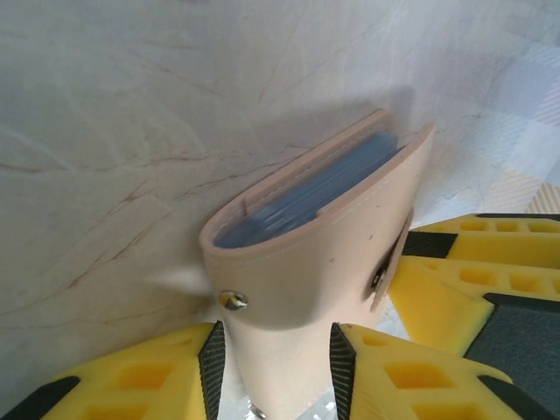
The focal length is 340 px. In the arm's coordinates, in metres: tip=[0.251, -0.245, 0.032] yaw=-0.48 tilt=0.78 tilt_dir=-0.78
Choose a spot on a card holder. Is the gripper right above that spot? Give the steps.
Card holder: pixel (321, 271)
Going straight down, the gripper lands at: (277, 341)
Offset right in the picture: about 0.011 m
Offset up in the picture: about 0.023 m
Picture right, in the arm's axes = (cos(yaw), sin(yaw)) = (cos(-0.48), sin(-0.48)) = (0.887, -0.462)
Picture up, in the arm's axes = (-sin(yaw), cos(yaw)) = (0.462, 0.887)
Move = offset right * picture right + offset up * picture up = 0.011 * (0.887, -0.462) + 0.023 * (0.462, 0.887) = (0.020, 0.015) m
New position = tip + move = (0.251, -0.245) + (0.020, 0.015) = (0.271, -0.230) m
Length of the move = sqrt(0.020^2 + 0.015^2) = 0.025 m
Lined up (within 0.02 m)? 0.025 >= 0.02, so no
